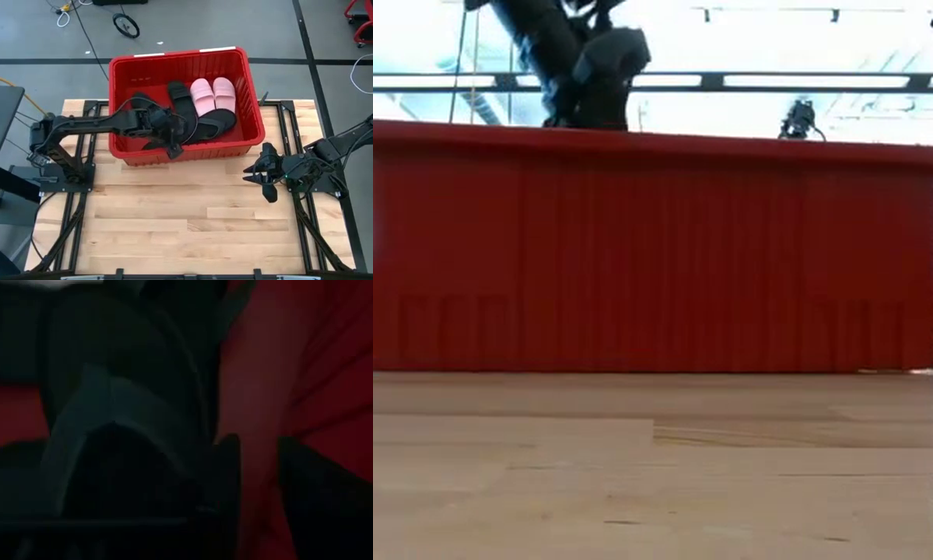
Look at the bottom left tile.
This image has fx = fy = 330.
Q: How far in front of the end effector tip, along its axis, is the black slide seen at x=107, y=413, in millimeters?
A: 52mm.
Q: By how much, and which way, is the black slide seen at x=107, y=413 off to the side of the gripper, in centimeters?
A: 7.1cm left.
